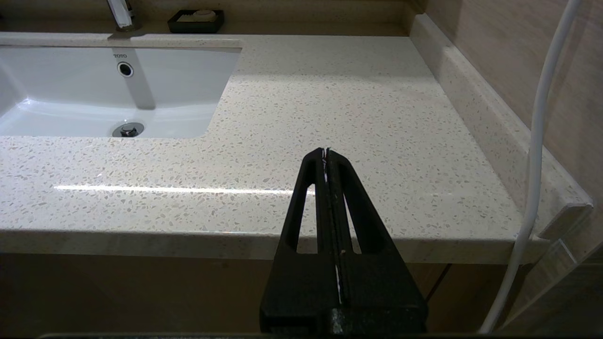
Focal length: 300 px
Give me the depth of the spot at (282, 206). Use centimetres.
21.6
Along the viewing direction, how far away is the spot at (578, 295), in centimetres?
20.2
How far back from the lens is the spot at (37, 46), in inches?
17.2
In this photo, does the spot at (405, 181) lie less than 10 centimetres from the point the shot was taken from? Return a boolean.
False
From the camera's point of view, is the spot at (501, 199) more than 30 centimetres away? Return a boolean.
False
